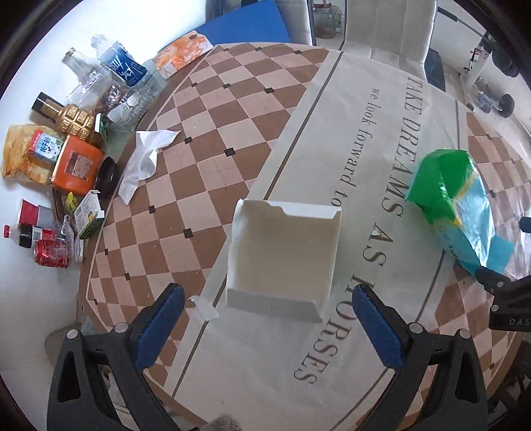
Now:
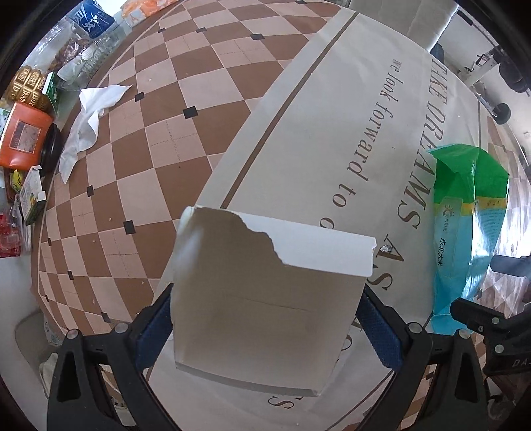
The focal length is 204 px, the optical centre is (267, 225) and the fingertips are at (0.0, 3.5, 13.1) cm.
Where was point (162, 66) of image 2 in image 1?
[202, 116]
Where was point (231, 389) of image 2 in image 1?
[260, 361]
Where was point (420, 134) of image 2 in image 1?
[397, 144]
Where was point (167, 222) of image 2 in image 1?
[218, 227]
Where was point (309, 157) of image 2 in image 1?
[313, 176]
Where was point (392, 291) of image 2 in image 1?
[388, 267]
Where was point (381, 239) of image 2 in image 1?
[371, 226]
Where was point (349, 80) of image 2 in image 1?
[337, 115]
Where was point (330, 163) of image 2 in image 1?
[326, 179]
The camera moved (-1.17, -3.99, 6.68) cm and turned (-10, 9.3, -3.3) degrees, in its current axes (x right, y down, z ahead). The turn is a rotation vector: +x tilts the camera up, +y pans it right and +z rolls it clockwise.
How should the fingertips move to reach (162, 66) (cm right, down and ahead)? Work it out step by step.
Same point in image 1: (202, 116)
Lens distortion: too large to triangulate
Depth by eye ≈ 15.7 cm
Right of the camera ≈ -12.0 cm
Down from the camera ≈ -18.3 cm
From the fingertips = (right, down, depth) - fingertips = (-12.0, -18.3, 15.7) - (0.0, 3.5, 13.1) = (-12.0, -21.8, 2.6) cm
Between the fingers? no
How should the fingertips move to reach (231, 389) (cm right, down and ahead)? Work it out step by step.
Same point in image 1: (260, 361)
Lens distortion: too large to triangulate
Depth by eye ≈ 14.7 cm
Right of the camera ≈ -3.5 cm
Down from the camera ≈ 15.8 cm
From the fingertips = (right, down, depth) - fingertips = (-3.5, 15.8, 14.7) - (0.0, 3.5, 13.1) = (-3.5, 12.3, 1.6) cm
Between the fingers? no
